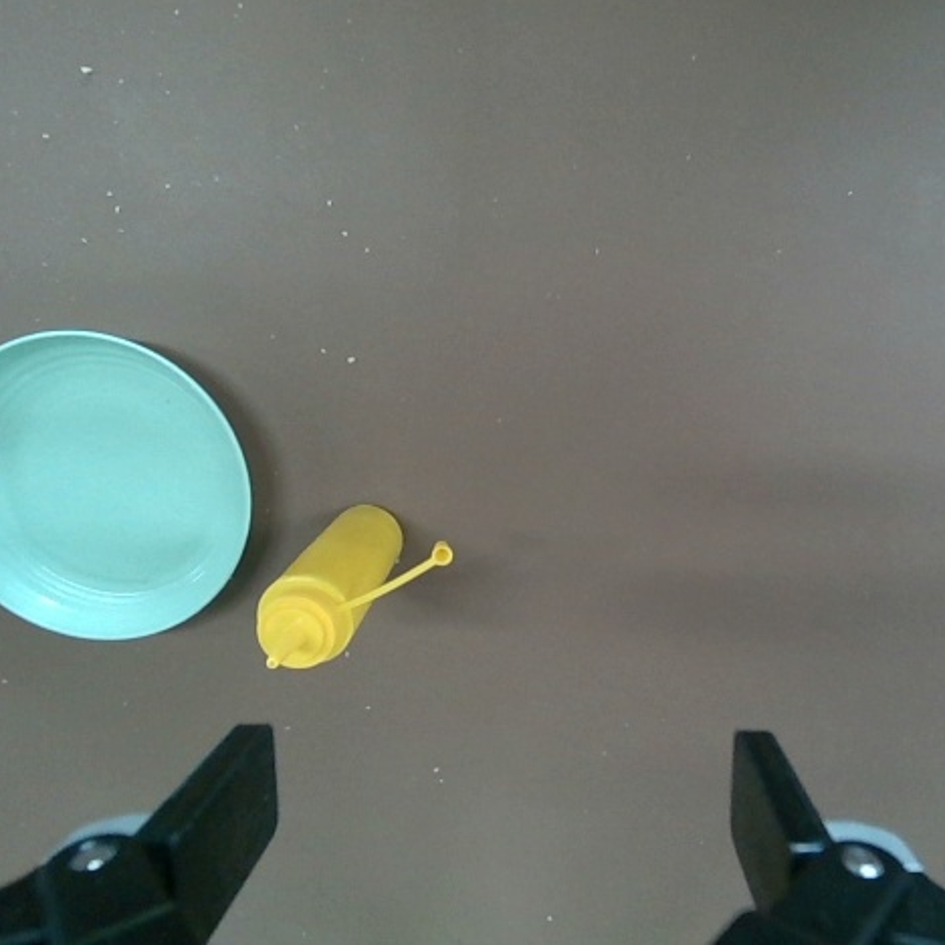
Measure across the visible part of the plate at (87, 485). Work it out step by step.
Actual size ≈ 19.8 cm
Edges: (87, 332), (87, 637)
Apparent size = 637 - 332 = 305 px
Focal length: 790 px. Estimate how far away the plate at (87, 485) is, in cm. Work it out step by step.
Depth = focal length × actual size / apparent size = 790 × 19.8 / 305 = 51.3 cm
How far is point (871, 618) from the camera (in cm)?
52.8
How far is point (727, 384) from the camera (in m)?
0.49
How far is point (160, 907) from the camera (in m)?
0.09
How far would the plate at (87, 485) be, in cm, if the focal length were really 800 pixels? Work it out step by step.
Depth = focal length × actual size / apparent size = 800 × 19.8 / 305 = 51.9 cm
